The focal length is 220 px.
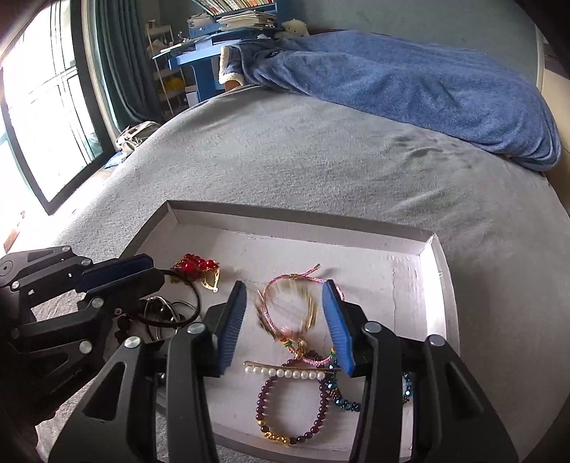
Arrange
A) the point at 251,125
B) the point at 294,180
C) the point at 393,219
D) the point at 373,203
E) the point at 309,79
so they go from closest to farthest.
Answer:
the point at 393,219 → the point at 373,203 → the point at 294,180 → the point at 251,125 → the point at 309,79

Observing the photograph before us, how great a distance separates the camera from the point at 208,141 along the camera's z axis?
426mm

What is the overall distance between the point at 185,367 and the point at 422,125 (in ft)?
2.516

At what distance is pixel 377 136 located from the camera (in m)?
0.409

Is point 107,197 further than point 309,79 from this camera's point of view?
No

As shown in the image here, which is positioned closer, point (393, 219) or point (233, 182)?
point (393, 219)

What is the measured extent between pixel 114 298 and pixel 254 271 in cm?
12.8

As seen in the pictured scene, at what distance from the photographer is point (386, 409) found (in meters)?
0.040

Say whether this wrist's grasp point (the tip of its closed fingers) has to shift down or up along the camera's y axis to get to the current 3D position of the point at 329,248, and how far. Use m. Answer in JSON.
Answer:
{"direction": "up", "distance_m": 0.023}

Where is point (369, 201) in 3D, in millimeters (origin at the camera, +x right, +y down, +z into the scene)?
(113, -43, 267)

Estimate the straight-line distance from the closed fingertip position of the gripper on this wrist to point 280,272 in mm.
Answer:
69

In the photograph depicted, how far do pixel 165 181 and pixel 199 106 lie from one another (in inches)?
14.32

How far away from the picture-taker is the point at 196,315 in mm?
172

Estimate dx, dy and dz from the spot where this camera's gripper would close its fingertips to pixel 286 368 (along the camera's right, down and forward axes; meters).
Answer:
(0.002, 0.059, 0.006)

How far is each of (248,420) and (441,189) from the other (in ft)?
1.247

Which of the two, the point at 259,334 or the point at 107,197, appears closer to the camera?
the point at 259,334

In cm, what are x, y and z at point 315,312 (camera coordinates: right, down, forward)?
(2.7, 6.3, 16.9)

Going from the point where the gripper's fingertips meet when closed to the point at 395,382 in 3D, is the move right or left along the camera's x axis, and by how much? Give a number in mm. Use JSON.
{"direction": "right", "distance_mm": 33}

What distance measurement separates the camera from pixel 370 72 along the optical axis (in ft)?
1.784

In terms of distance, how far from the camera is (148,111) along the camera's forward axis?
141.1 cm

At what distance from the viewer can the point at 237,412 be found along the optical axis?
4.56 inches

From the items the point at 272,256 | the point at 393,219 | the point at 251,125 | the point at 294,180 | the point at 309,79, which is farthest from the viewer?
the point at 309,79

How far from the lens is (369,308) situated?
6.50 inches

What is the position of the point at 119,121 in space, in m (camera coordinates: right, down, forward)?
(-1.311, -0.908, 1.231)

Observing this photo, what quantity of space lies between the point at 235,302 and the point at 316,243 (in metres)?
0.130

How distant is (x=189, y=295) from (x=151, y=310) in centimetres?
4.0

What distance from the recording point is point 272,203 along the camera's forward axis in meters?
0.274
